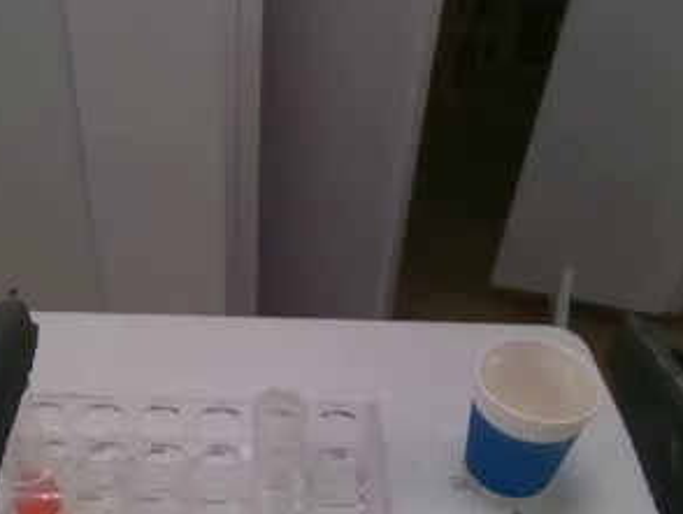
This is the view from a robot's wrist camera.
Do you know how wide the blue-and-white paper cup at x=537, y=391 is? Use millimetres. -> 63 millimetres
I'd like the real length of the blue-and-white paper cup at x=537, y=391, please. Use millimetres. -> 103 millimetres
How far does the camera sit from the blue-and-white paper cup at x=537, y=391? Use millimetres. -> 487 millimetres
